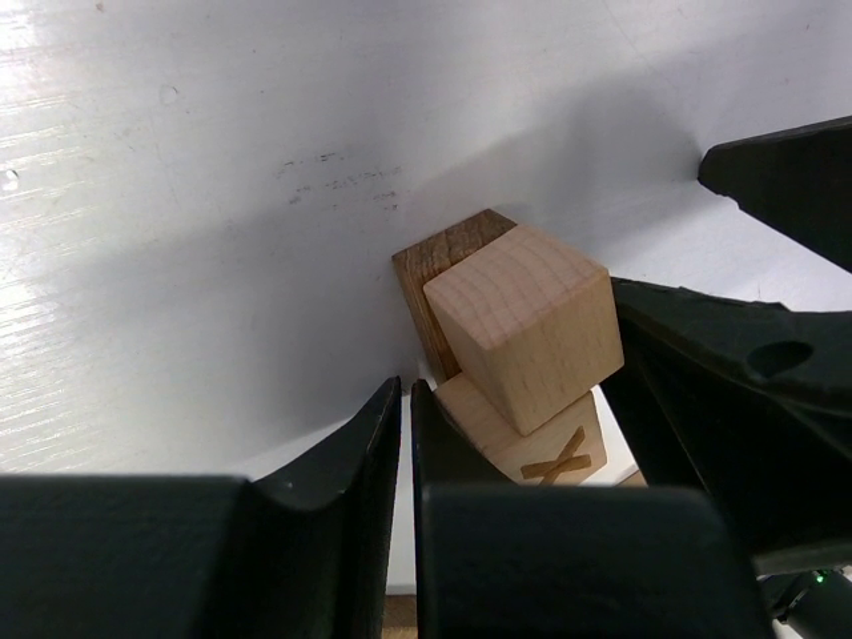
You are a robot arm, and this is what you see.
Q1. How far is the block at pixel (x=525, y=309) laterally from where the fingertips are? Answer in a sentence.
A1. I need to move sideways to line up with the block at pixel (x=525, y=309), and the move is 2.6 cm to the right.

